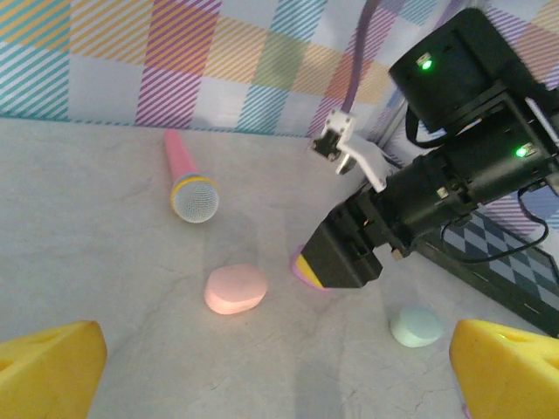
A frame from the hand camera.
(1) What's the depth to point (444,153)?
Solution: The depth is 25.4 centimeters.
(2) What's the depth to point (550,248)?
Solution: The depth is 63.4 centimeters.
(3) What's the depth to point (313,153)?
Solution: The depth is 64.6 centimeters.
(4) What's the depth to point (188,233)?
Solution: The depth is 37.0 centimeters.
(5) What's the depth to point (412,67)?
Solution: The depth is 23.4 centimeters.
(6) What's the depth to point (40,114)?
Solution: The depth is 43.3 centimeters.
